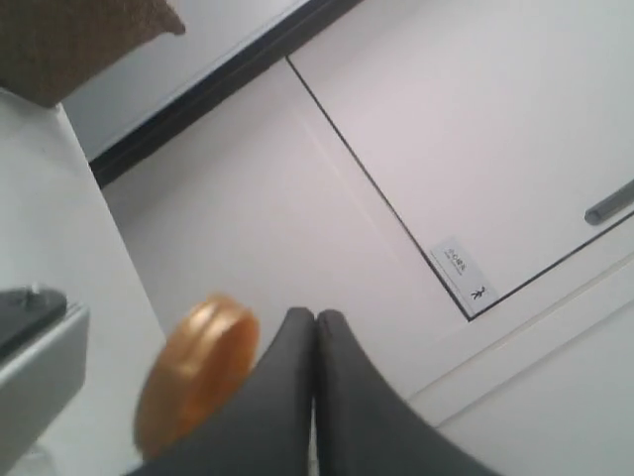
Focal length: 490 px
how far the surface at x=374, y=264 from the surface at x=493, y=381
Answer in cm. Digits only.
32.8
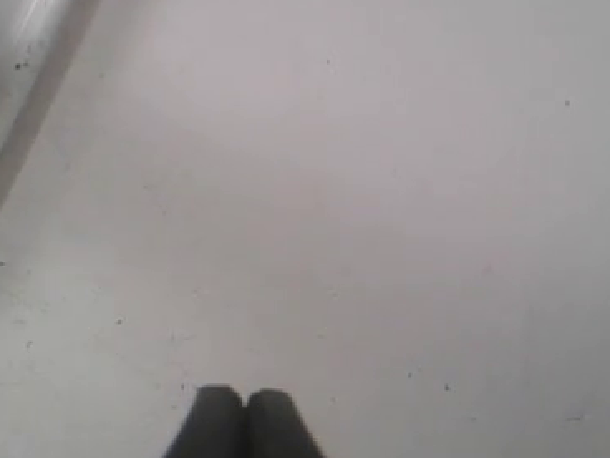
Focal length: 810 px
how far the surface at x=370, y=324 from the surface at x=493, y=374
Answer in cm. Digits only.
5.1
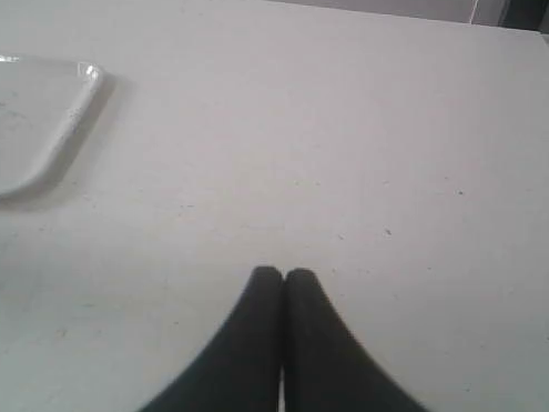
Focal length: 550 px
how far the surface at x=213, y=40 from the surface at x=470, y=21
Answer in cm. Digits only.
72.6
